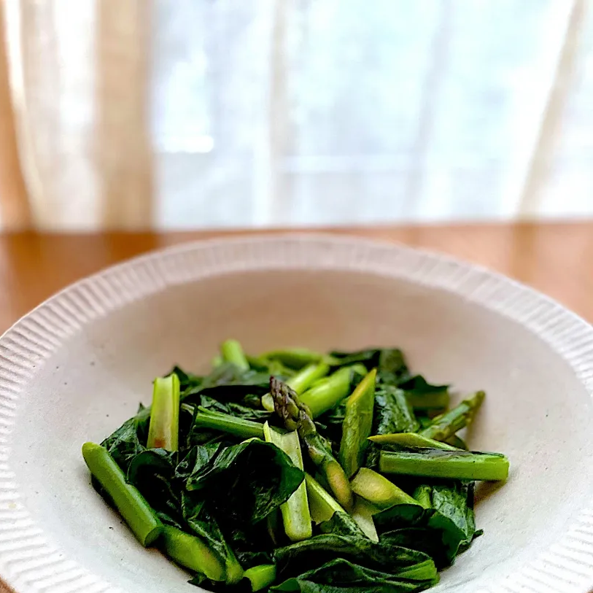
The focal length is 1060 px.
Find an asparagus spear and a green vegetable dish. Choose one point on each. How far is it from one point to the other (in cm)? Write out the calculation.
Asparagus spear: pixel (311, 438), depth ~ 36.4 cm
Green vegetable dish: pixel (298, 475), depth ~ 33.7 cm
Offset in the image plane ~ 1.1 cm
Depth offset = 36.4 - 33.7 = 2.7 cm
Total distance = sqrt(offset in the image plane**2 + depth offset**2) = sqrt(1.1**2 + 2.7**2) = 2.9 cm
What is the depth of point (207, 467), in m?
0.345
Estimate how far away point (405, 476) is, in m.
0.357
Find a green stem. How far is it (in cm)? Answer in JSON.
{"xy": [446, 464], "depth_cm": 35.2}
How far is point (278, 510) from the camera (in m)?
0.341
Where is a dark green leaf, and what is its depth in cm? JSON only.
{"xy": [348, 586], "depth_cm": 32.0}
